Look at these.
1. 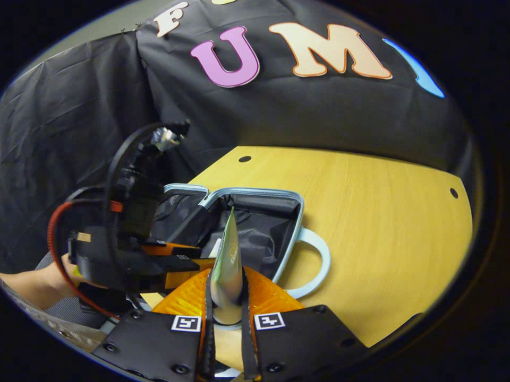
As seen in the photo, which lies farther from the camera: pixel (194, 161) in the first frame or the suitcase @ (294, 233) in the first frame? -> pixel (194, 161) in the first frame
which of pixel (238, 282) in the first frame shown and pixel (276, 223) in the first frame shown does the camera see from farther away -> pixel (276, 223) in the first frame shown
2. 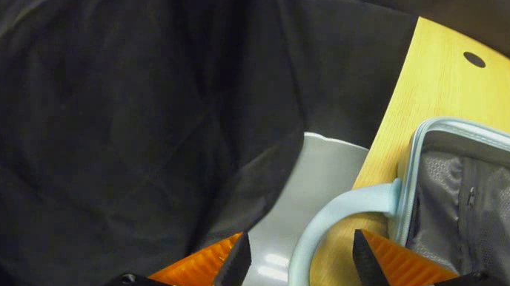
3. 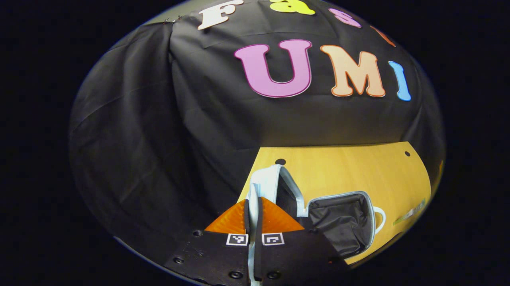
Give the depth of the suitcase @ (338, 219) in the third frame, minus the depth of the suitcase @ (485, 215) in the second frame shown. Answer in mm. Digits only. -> 151
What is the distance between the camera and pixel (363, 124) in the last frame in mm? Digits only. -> 471
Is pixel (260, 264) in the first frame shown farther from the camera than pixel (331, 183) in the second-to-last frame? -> No
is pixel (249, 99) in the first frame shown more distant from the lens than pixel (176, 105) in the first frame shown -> No
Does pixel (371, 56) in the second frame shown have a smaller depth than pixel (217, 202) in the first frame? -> No
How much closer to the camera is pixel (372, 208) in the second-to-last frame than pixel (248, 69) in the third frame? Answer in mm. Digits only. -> 294
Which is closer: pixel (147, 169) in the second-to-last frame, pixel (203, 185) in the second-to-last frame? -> pixel (147, 169) in the second-to-last frame
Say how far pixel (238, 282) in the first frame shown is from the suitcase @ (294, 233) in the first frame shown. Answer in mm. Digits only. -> 218
